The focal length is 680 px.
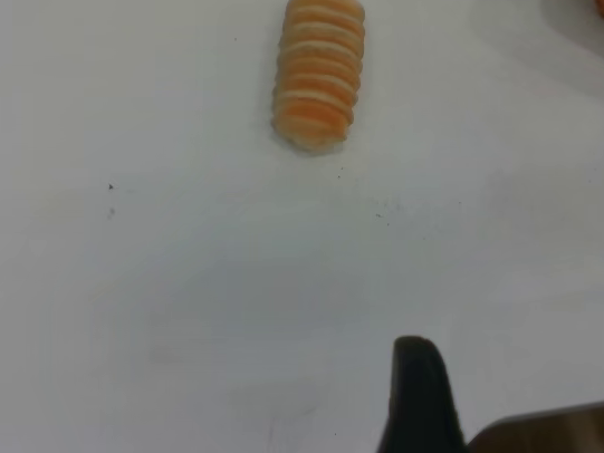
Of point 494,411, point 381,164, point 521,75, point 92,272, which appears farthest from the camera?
point 521,75

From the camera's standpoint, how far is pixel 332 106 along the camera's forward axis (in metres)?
0.489

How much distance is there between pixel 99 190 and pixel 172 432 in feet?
0.601

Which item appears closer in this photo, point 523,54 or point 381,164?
point 381,164

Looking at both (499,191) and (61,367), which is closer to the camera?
(61,367)

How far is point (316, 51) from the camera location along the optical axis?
1.660ft

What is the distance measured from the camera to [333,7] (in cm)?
53.0

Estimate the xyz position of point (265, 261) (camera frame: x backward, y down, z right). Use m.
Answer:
(-0.470, 0.024, -0.025)

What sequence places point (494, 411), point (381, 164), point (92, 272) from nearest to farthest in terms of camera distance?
point (494, 411) < point (92, 272) < point (381, 164)

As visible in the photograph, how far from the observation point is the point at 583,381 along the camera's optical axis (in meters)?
0.433

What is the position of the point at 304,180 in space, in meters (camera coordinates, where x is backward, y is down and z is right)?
(-0.500, -0.034, 0.002)

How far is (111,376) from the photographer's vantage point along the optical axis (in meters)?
0.434

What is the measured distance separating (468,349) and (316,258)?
0.117 meters

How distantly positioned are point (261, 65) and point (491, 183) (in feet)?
0.666

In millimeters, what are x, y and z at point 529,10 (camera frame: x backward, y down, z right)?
(-576, -181, 190)

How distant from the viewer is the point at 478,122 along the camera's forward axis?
524 millimetres

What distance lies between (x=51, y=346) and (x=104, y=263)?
6.3 centimetres

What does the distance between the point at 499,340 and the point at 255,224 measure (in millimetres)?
182

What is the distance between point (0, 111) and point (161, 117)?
0.400ft

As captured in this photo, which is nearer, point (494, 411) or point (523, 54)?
point (494, 411)

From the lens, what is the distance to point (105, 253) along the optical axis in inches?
18.62

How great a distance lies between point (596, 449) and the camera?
0.414 m

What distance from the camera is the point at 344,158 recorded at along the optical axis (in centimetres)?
50.9
